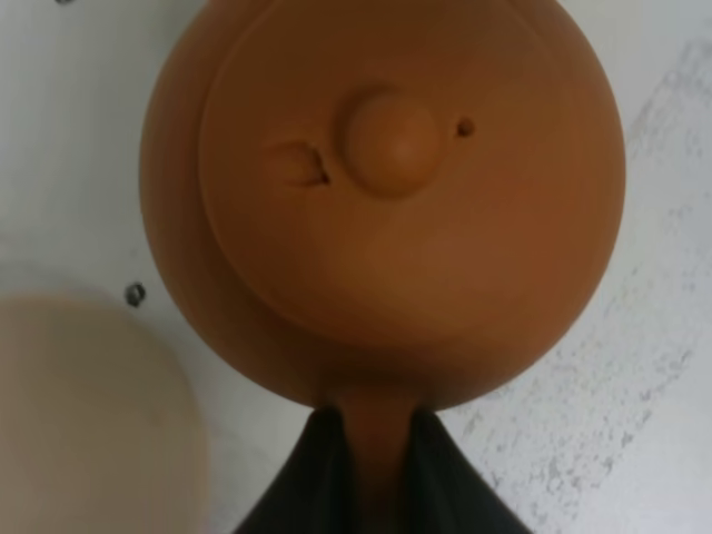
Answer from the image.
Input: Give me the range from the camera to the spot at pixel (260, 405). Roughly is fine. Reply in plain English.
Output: Maybe 223 millimeters.
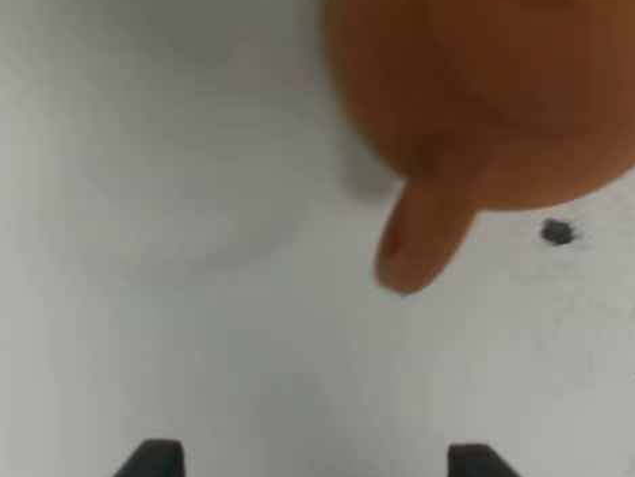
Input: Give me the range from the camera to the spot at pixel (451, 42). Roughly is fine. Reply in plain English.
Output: Maybe 174 millimeters.
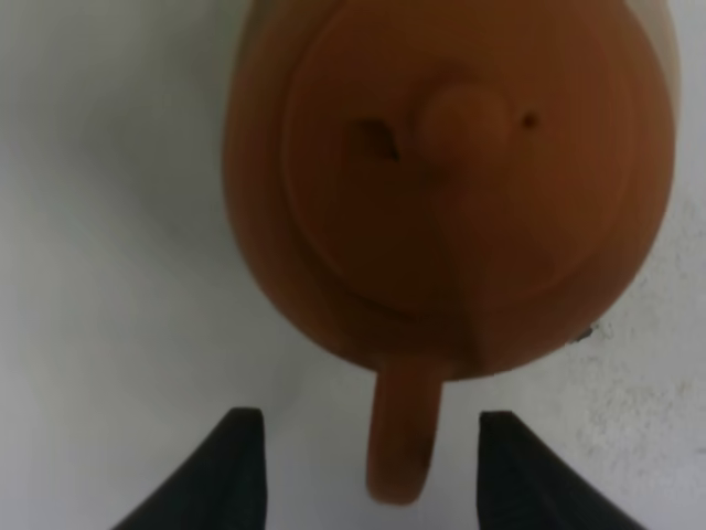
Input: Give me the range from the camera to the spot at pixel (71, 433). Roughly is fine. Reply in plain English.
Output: Maybe 201 millimeters.
